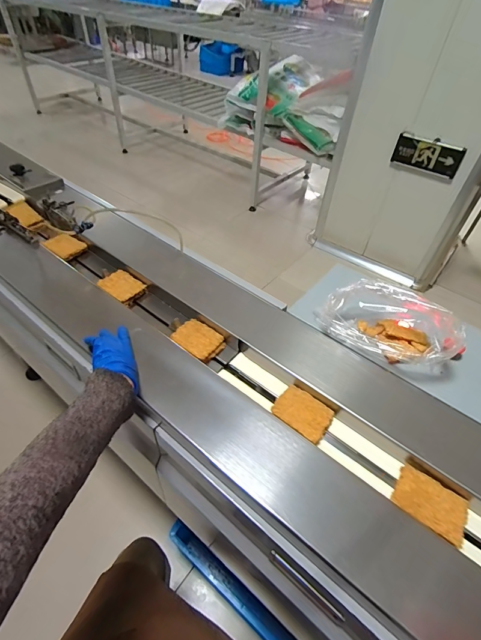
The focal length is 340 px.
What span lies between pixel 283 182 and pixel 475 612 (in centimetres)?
260.5

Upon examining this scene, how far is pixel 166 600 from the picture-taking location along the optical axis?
60.5 cm

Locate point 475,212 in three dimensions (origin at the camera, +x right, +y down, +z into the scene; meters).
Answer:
(1.544, -0.704, 2.243)

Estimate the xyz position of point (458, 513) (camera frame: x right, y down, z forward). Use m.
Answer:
(0.304, 0.269, 0.477)

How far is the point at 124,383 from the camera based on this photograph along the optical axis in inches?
18.45

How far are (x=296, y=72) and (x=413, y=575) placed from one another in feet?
9.05

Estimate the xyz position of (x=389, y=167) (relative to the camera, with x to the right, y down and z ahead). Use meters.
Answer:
(0.786, -0.801, 1.798)

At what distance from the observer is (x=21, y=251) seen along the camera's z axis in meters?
0.84

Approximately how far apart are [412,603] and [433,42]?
6.541 ft

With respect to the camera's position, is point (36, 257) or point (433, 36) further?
point (433, 36)

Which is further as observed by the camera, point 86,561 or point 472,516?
point 86,561

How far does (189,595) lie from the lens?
3.294ft

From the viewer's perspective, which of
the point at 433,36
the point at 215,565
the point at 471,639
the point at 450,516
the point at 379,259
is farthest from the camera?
the point at 379,259

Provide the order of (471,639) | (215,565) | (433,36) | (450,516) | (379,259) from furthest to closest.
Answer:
(379,259), (433,36), (215,565), (471,639), (450,516)

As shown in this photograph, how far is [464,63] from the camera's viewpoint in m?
1.43

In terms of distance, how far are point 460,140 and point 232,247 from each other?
1.41 m

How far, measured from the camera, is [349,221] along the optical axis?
210.7cm

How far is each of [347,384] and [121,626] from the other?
1143 millimetres

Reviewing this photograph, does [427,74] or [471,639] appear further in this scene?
[427,74]

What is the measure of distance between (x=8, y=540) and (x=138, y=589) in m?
0.44

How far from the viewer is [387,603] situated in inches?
33.32

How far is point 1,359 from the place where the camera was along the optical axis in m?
1.49

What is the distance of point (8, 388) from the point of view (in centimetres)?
153.9
